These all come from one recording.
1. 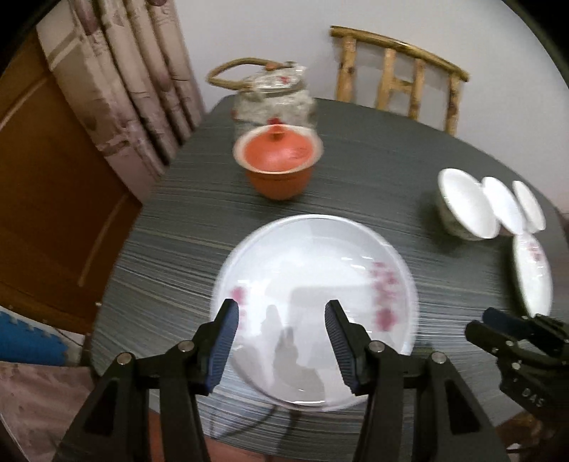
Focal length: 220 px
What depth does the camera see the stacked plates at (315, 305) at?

0.199 m

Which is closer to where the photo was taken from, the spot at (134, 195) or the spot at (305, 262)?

the spot at (305, 262)

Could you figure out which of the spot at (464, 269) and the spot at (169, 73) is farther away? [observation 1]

the spot at (169, 73)

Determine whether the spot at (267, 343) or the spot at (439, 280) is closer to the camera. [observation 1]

the spot at (267, 343)

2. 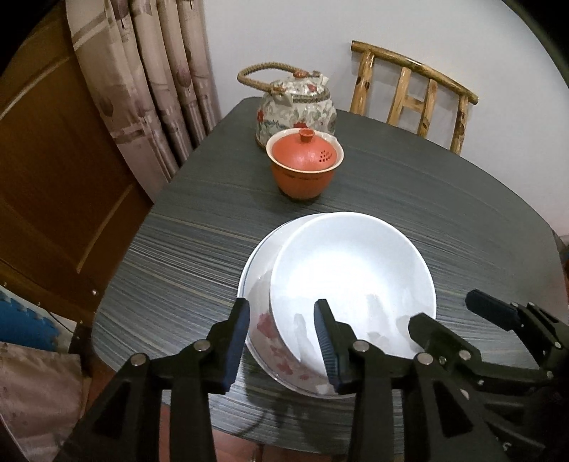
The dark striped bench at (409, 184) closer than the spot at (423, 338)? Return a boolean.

false

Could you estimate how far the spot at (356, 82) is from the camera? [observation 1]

0.501 m

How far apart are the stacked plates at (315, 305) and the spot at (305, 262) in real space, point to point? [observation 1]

0.043 m

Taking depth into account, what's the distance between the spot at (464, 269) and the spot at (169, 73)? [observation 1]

0.919 m

